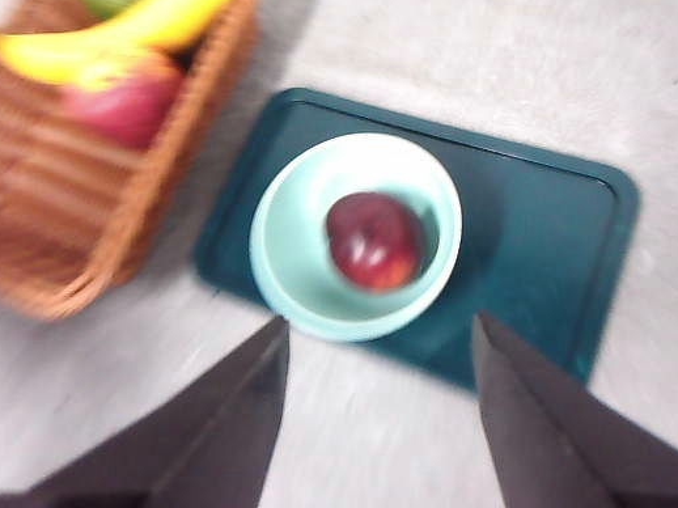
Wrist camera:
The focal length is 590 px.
Operator: Which side of the image would the bowl located at (x=292, y=259) move toward on its way to the tray located at (x=551, y=259), the left or the right?
Robot: right
Operator: In this photo, with respect to the plum, does the tray located at (x=551, y=259) appear left or right?
Robot: right
